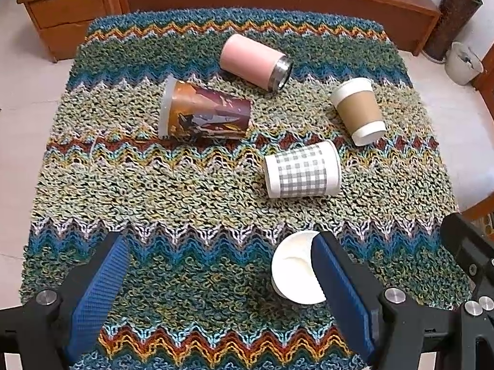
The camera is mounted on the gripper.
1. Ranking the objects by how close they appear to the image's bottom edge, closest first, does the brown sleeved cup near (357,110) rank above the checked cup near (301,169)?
no
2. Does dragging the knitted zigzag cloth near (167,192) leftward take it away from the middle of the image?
yes
